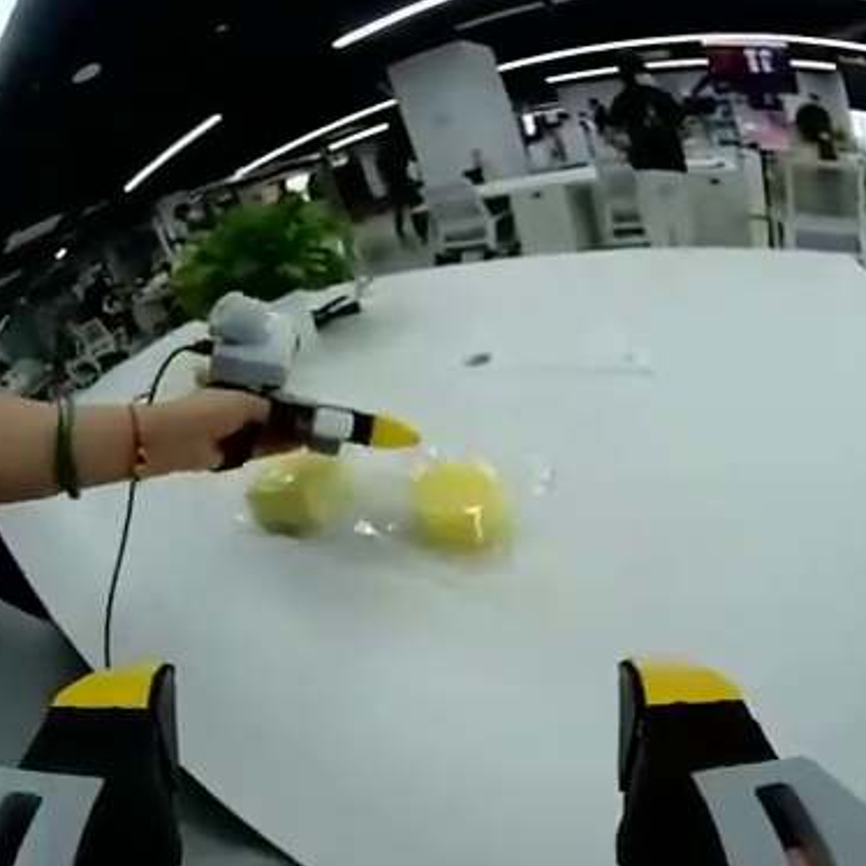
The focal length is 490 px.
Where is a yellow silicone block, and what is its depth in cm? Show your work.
Pixel: (461, 503)
Edges: (415, 507), (508, 507)
Size in the image = 508 - 415 = 93 px
Physical size ≈ 7.3 cm
Depth = focal length × physical size / size in the image = 490 × 7.3 / 93 = 38.5 cm
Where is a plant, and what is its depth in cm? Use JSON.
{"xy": [269, 248], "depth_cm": 83.1}
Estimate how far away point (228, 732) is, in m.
0.296
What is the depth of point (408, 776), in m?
0.240
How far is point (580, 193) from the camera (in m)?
2.808
